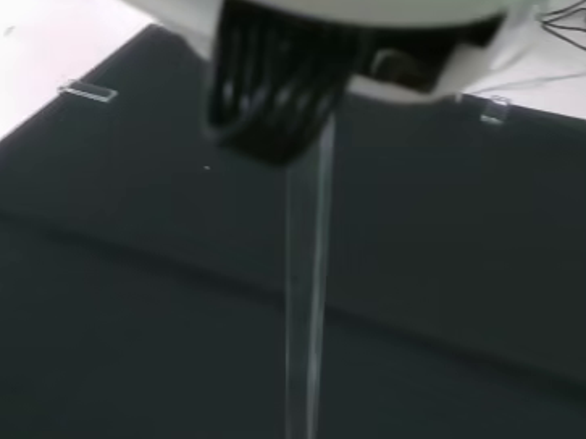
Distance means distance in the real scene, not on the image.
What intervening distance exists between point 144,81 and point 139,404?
0.39 meters

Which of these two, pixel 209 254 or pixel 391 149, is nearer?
pixel 209 254

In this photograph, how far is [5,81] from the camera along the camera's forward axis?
2.44 meters

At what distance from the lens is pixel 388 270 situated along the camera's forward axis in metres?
0.66

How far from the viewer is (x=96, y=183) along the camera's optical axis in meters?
0.73

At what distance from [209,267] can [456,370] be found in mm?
176

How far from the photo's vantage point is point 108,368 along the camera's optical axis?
57.3 centimetres

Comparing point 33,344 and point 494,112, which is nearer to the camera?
point 33,344

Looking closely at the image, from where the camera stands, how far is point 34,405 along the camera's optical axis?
54.8 centimetres

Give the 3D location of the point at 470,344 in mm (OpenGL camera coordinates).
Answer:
(108, -76, -605)

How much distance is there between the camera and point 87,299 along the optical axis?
62.2 cm

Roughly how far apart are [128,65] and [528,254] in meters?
0.41

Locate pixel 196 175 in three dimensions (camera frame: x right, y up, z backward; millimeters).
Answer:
(-73, 34, -745)

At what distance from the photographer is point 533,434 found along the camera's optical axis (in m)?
0.55

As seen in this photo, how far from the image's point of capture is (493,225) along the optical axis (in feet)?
2.33

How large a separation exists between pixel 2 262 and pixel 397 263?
26.3cm

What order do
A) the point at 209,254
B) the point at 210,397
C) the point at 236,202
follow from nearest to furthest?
the point at 210,397
the point at 209,254
the point at 236,202
